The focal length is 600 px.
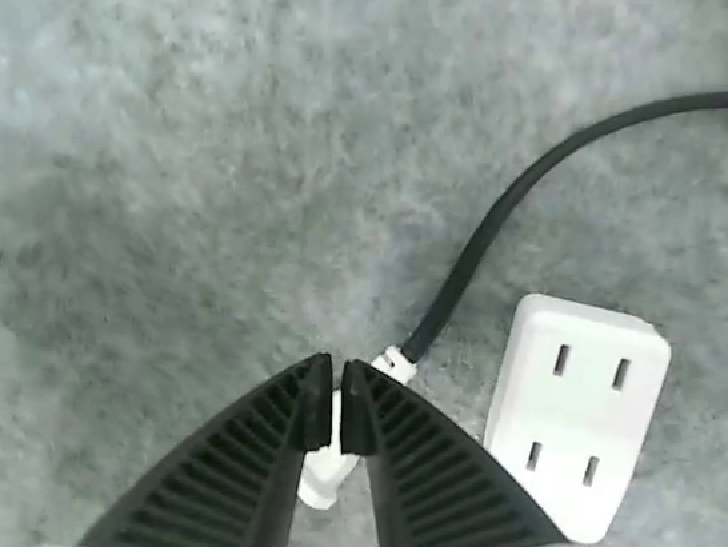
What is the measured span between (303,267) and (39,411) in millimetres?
89

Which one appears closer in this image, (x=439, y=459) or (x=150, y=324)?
(x=439, y=459)

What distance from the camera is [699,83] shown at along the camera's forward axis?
13.9 cm

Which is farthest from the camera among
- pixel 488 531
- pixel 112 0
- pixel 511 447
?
pixel 112 0

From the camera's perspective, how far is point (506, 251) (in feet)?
0.49

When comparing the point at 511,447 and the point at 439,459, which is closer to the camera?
the point at 439,459

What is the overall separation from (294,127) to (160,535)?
0.343 feet

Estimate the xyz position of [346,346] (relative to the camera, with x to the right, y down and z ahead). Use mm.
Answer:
(-5, 19, 160)

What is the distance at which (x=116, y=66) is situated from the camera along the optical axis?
0.16 meters

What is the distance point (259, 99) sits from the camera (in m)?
0.16

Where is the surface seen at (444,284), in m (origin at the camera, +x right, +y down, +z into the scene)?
(0.020, 0.003, 0.153)

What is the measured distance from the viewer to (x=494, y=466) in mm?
96

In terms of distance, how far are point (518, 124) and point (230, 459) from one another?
101 mm

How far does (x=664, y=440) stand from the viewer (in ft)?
0.49

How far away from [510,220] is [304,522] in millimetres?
98

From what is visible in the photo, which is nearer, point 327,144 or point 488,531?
point 488,531

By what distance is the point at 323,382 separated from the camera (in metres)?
0.12

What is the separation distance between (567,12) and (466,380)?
3.62 inches

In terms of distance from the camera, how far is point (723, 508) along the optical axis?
0.484ft

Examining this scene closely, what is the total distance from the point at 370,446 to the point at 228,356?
0.222 ft

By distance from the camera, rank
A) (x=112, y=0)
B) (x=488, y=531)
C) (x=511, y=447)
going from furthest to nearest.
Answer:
(x=112, y=0) → (x=511, y=447) → (x=488, y=531)

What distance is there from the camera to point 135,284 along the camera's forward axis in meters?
0.17

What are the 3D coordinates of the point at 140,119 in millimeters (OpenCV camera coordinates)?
(-60, -41, 163)
